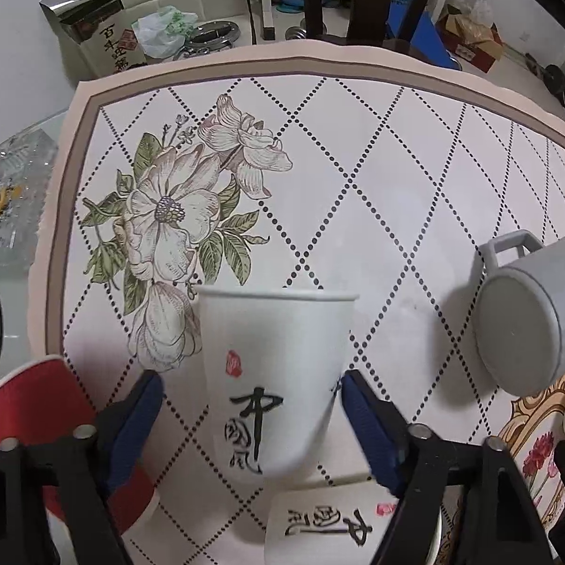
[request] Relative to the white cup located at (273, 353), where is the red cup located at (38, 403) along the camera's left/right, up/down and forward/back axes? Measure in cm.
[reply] Left 11.9 cm; down 3.7 cm; forward 1.6 cm.
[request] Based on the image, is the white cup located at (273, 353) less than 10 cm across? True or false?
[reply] True.
